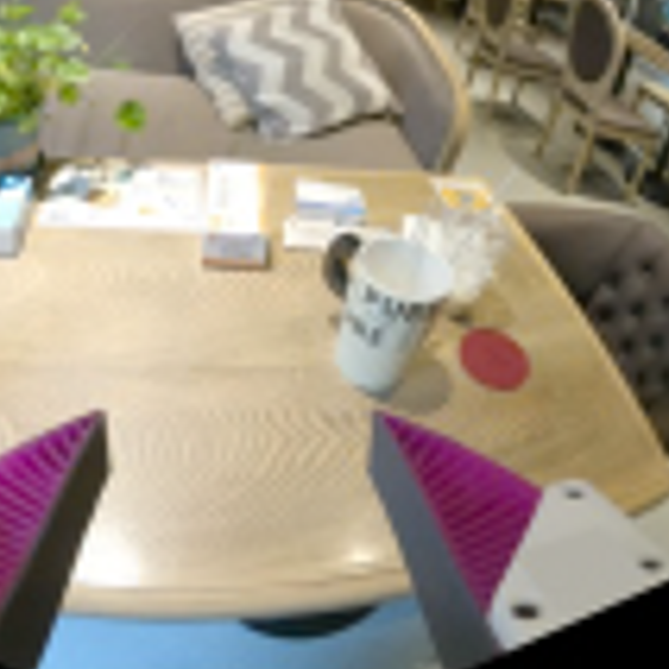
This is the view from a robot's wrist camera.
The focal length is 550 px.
the spot at pixel (451, 419) depth value: 55 cm
true distance the zigzag-patterned cushion near (287, 59) to the grey sofa near (167, 66): 42 cm
the white cup near (394, 312)-to-zigzag-patterned cushion near (287, 59) depth gap: 82 cm
